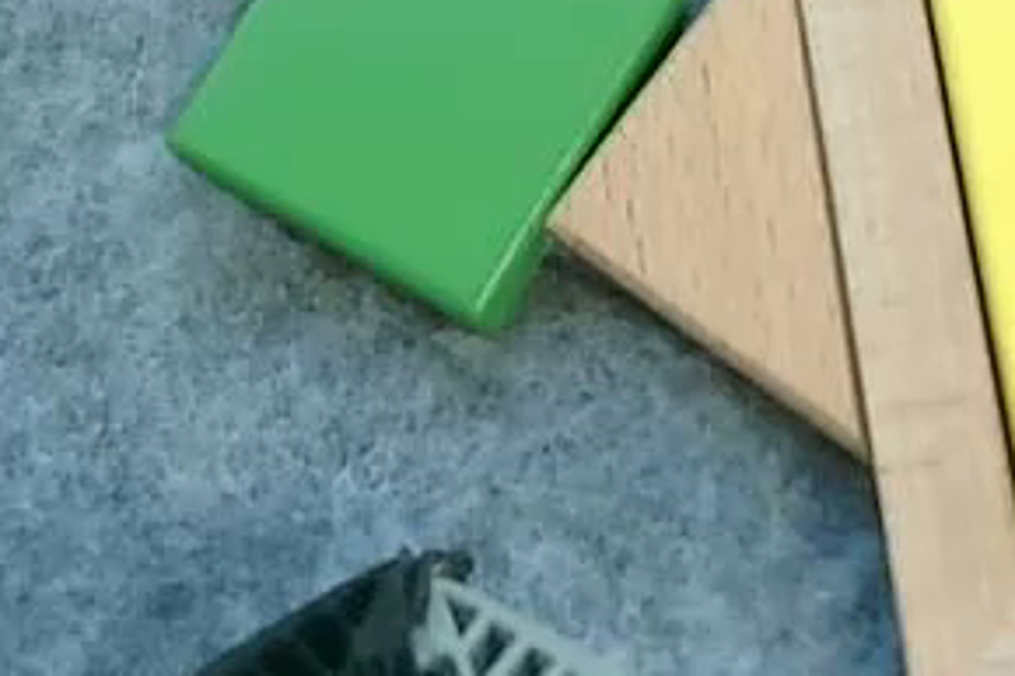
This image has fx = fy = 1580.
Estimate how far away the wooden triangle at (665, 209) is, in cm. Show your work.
Actual size ≈ 2.4 cm
Edges: (550, 227), (824, 185)
Size in the image = sqrt((824 - 550)^2 + (227 - 185)^2) = 277 px
Distance from the camera = focal length * actual size / size in the image = 1580 * 2.4 / 277 = 13.7 cm
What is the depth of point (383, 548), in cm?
15.0
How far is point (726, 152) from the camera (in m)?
0.14
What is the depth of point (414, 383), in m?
0.15
